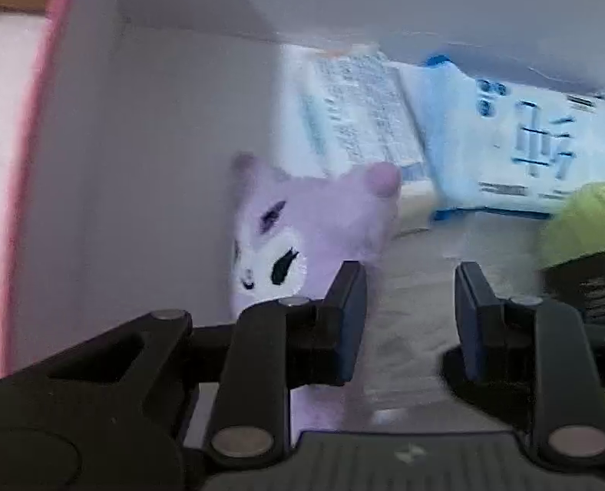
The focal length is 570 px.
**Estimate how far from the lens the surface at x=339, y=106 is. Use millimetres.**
Approximately 243 millimetres.

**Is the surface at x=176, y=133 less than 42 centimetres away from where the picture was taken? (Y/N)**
Y

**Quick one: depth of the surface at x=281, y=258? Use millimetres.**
I'd say 200 millimetres.

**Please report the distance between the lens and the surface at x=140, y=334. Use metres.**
Around 0.094 metres.

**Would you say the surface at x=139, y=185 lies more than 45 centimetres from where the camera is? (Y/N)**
N

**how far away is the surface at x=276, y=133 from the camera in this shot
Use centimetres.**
Looks like 25.4 centimetres.

